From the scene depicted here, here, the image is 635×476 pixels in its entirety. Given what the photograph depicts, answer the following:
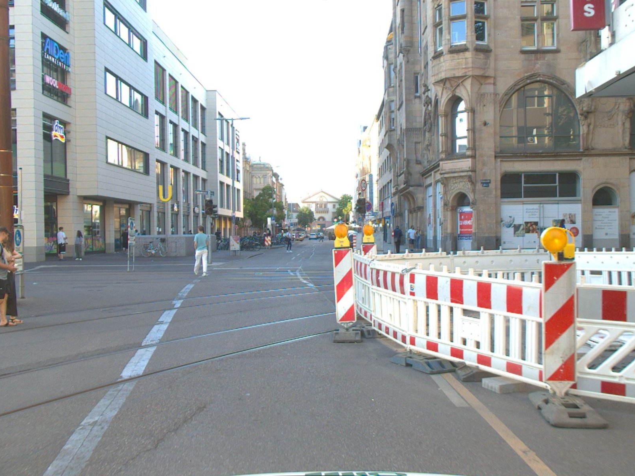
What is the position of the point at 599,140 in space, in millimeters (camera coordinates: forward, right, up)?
(34632, 15328, 5063)

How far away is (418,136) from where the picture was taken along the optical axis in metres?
46.1

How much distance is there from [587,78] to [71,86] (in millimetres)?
34615

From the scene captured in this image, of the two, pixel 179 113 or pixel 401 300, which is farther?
pixel 179 113

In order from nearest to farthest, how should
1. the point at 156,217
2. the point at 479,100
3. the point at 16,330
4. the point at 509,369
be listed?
the point at 509,369, the point at 16,330, the point at 479,100, the point at 156,217

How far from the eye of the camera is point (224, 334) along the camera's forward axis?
9410 millimetres

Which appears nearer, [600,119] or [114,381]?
[114,381]

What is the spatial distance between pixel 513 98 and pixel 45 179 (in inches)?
1043

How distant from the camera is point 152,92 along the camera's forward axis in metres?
53.0

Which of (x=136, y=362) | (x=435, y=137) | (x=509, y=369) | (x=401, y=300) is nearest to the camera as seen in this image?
(x=509, y=369)

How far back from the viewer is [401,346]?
27.8 feet

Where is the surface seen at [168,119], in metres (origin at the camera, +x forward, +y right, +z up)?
(63.73, -14.79, 11.17)

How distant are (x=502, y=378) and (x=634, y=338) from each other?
2.95 metres

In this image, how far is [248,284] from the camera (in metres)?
18.0

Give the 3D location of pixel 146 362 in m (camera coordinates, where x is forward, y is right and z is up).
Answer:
(7.57, -2.01, -1.40)

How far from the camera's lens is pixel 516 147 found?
3502 centimetres

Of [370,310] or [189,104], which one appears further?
[189,104]

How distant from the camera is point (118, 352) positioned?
8211 mm

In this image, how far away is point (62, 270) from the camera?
2647cm

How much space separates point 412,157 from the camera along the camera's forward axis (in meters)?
46.2

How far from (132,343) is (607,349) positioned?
6198 millimetres

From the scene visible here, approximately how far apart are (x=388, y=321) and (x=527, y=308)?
310 cm

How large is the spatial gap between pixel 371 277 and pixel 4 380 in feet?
17.7
